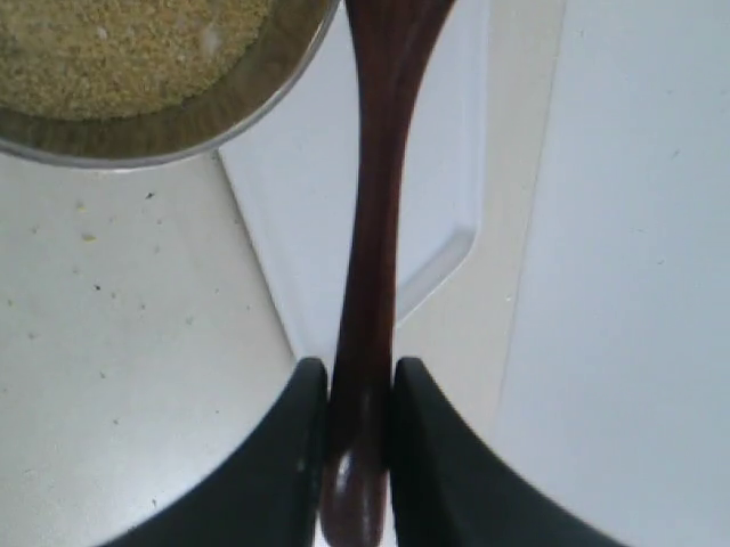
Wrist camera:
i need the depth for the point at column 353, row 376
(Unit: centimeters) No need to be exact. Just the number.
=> 10
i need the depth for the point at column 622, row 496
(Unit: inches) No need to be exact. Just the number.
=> 28
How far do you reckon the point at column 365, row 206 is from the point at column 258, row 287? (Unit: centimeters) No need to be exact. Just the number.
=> 21
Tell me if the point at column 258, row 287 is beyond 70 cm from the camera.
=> nope
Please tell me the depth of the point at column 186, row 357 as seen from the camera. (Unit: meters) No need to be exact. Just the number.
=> 0.29
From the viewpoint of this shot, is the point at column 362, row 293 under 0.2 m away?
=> yep
